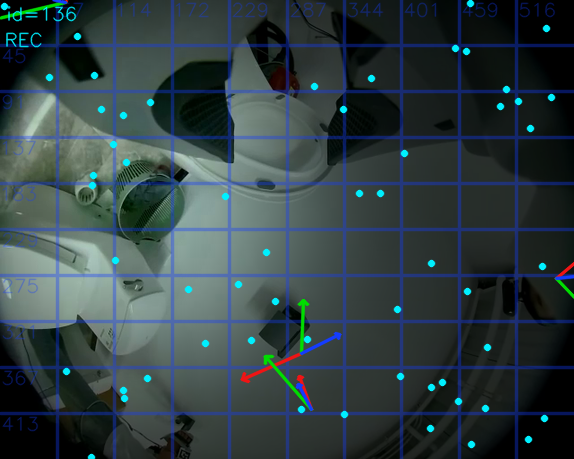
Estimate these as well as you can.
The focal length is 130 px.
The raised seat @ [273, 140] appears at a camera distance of 0.37 metres.
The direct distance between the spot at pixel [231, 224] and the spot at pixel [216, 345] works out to 0.61 metres.
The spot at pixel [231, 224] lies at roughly 0.64 metres from the camera.
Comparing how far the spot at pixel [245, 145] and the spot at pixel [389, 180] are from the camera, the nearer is the spot at pixel [245, 145].
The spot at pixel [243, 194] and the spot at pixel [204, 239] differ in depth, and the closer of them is the spot at pixel [243, 194].
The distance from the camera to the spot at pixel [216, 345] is 0.49 metres.
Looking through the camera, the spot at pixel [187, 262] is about 0.59 metres away.
